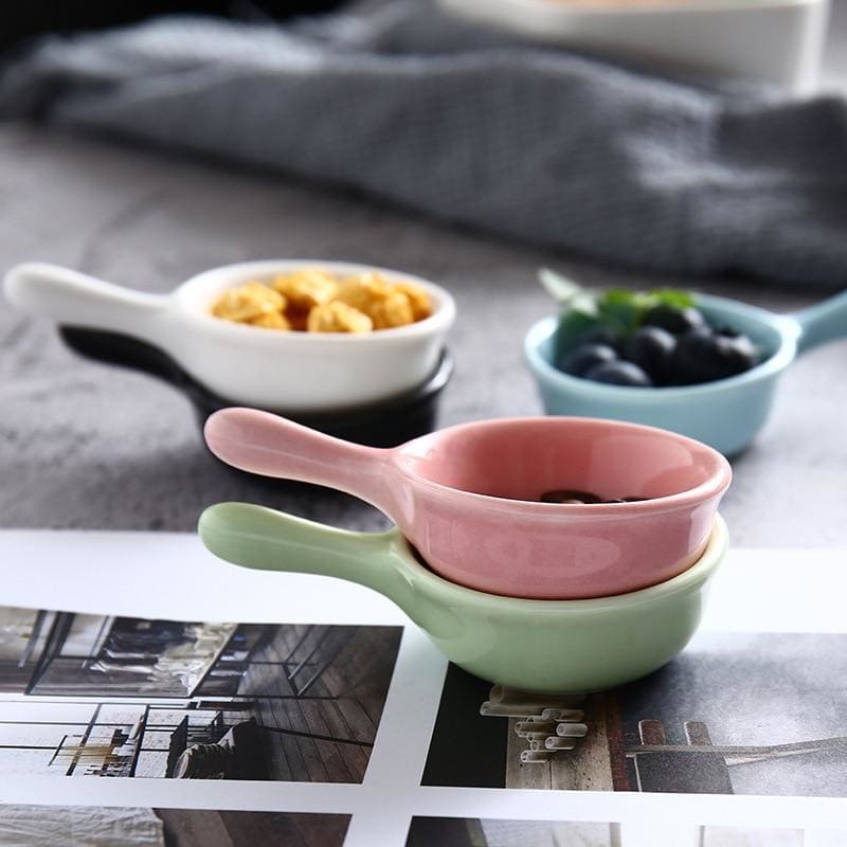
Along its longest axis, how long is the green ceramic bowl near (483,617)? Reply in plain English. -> Approximately 0.115m.
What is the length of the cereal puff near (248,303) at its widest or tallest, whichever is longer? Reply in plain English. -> Somewhere around 0.021m.
